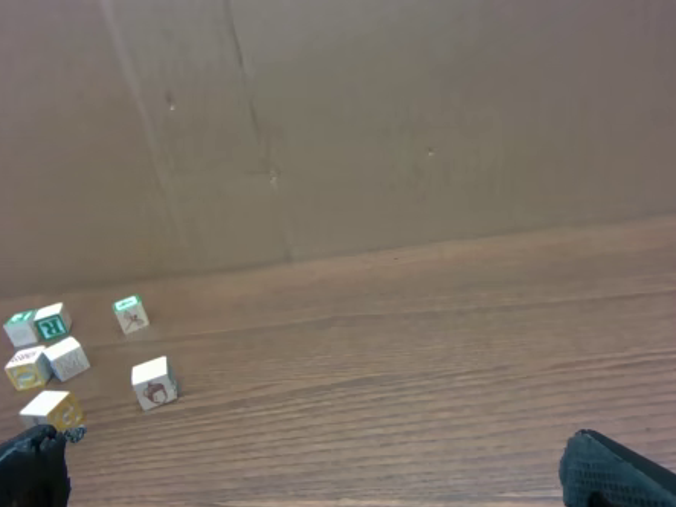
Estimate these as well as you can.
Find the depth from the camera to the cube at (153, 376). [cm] 41.8
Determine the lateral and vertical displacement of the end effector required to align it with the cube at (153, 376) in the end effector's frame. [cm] 14.9 left / 18.2 down
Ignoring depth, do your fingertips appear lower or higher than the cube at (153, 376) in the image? lower
